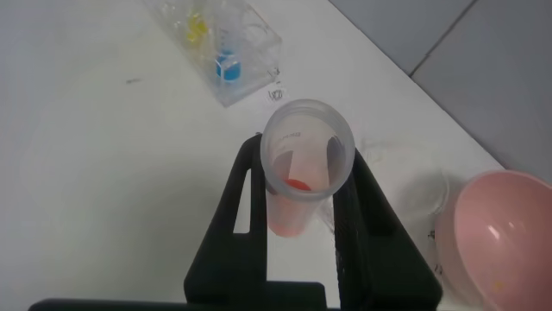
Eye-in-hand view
Query: Of the two, the point at (148, 50) and the point at (36, 193), which is closest to the camera?
Result: the point at (36, 193)
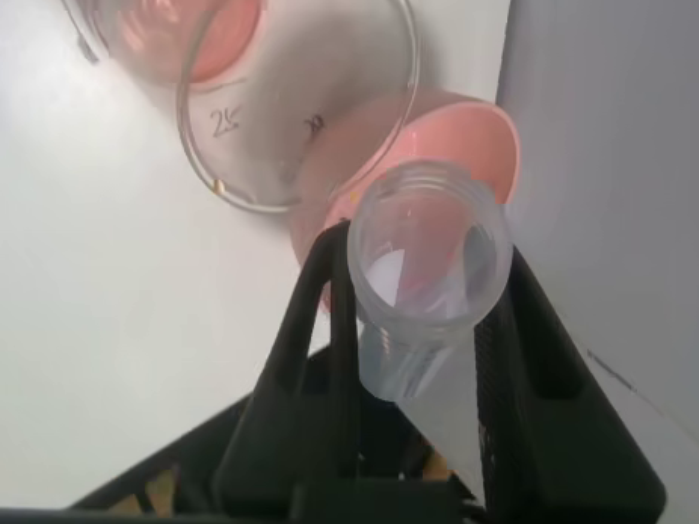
Query: Of the two, the point at (364, 127) and the point at (280, 441), which is closest to the camera?
Result: the point at (280, 441)
